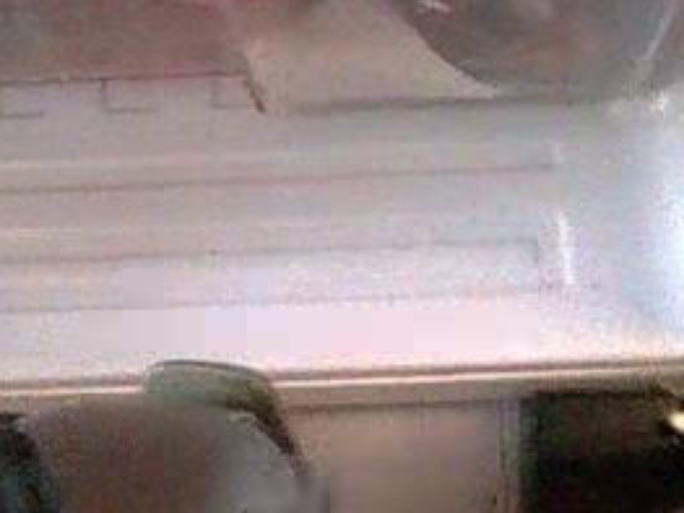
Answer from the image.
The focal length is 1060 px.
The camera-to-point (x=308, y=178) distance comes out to 0.468 meters.
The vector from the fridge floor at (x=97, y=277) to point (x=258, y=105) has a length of 0.105 meters.
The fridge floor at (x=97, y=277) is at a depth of 0.472 meters.
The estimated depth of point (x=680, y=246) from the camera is 0.455 meters.
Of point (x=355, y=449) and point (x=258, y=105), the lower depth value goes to point (x=258, y=105).
